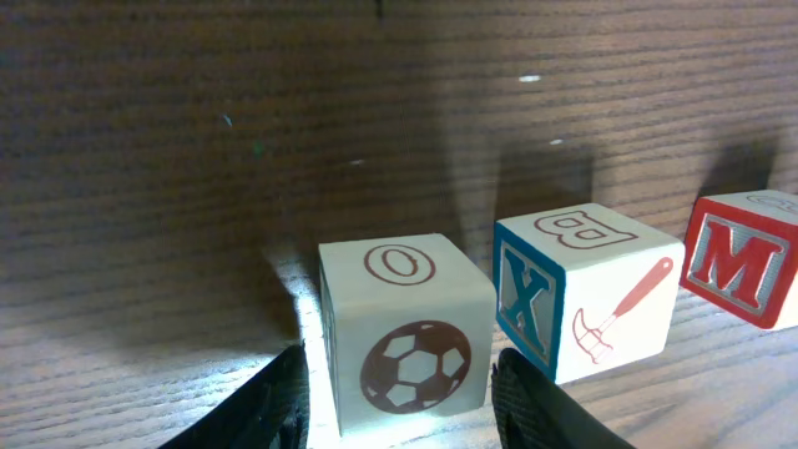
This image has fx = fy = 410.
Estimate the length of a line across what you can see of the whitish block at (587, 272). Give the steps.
Physical size ≈ 4.0 cm
Opposite edges: (576, 206), (605, 369)
Apparent size = sqrt((605 - 576)^2 + (369 - 206)^2) = 166 px
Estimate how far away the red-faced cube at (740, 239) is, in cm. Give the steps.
Physical size ≈ 3.6 cm
Opposite edges: (740, 193), (740, 316)
Apparent size = 316 - 193 = 123 px
Distance from the camera = focal length * physical size / apparent size = 410 * 3.6 / 123 = 12.0 cm
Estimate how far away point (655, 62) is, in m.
0.102
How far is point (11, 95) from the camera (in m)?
0.068
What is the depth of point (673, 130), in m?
0.111
